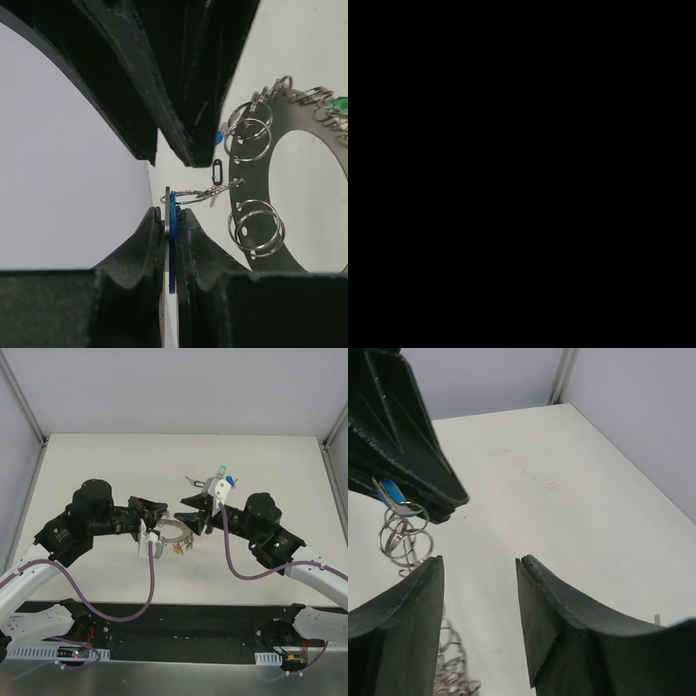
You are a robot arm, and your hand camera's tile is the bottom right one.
<question>What is the projected distance from the fingertips to the blue tag seen at column 391, row 492 along the approach direction?
a) 1.7 cm b) 8.5 cm c) 2.9 cm d) 5.0 cm</question>
<answer>a)</answer>
<question>Where does the blue tag seen at column 391, row 492 sit, left or right, with respect to the gripper?
a) left b) right</question>
<answer>a)</answer>
